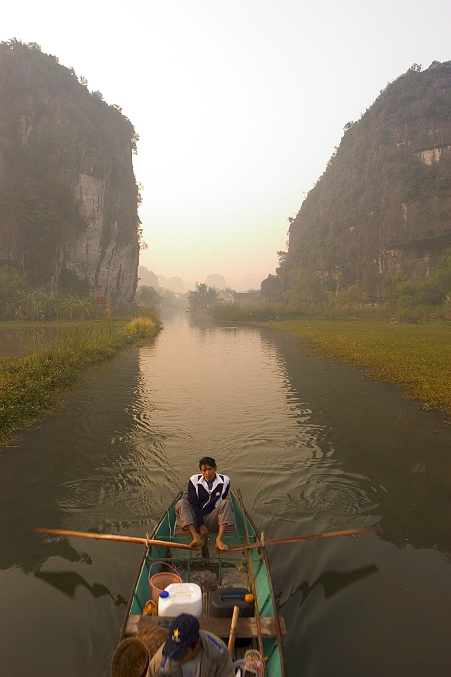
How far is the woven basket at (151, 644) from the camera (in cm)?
286.3
